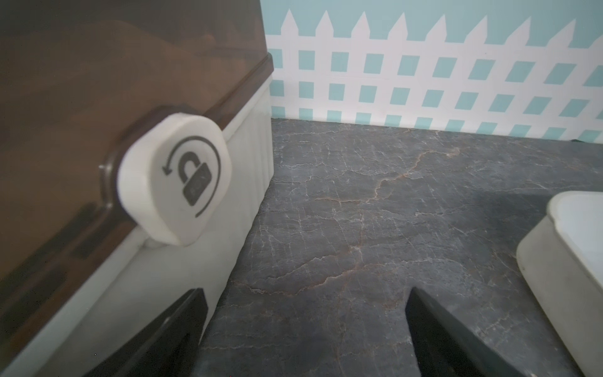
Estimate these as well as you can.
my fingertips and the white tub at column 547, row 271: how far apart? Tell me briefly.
Looks like 20.9 cm.

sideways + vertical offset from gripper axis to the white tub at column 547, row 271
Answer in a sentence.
Go 19.6 cm to the right and 4.8 cm down.

